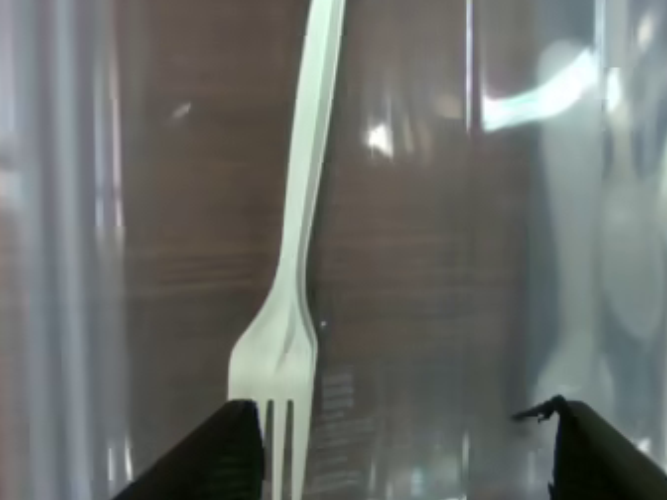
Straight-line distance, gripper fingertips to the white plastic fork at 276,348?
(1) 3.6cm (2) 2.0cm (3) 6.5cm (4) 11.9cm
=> 4
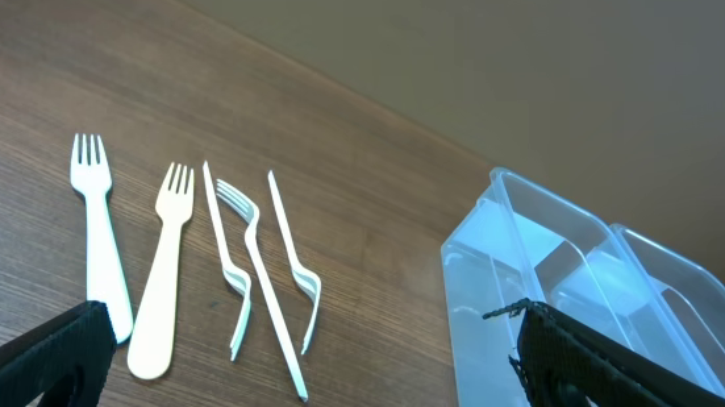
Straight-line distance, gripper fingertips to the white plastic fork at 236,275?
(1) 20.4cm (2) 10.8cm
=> 1
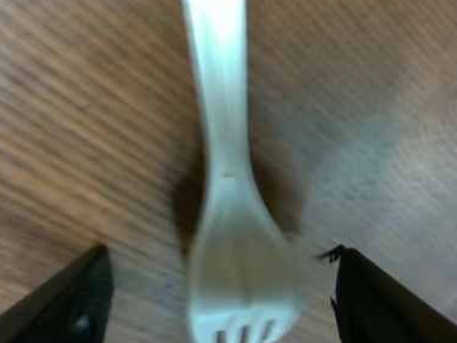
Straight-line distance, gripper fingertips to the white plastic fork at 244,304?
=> 1.4cm
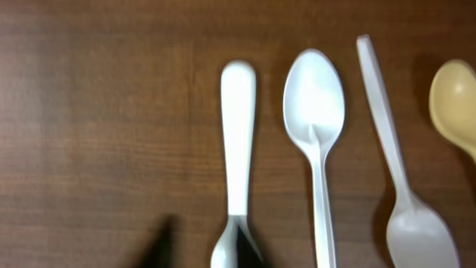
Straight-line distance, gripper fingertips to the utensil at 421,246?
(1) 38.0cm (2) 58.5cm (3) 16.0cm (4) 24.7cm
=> 3
